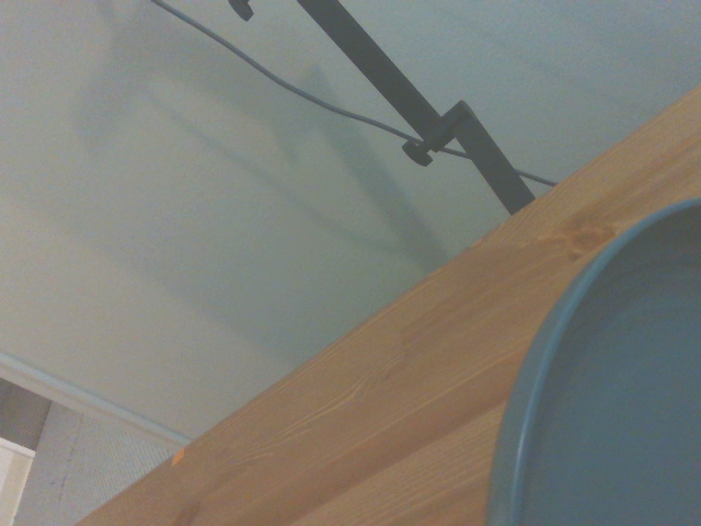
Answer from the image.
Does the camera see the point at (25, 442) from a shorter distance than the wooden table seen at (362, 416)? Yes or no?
no
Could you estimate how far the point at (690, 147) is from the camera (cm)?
That's 47.1 cm.
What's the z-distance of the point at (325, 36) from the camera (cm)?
74.3 cm.
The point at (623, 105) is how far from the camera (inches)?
About 32.3 in from the camera.
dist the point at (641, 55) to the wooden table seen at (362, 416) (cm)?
About 54.4 cm apart.
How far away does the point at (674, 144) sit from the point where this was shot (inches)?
The point at (674, 144) sits about 19.0 in away.
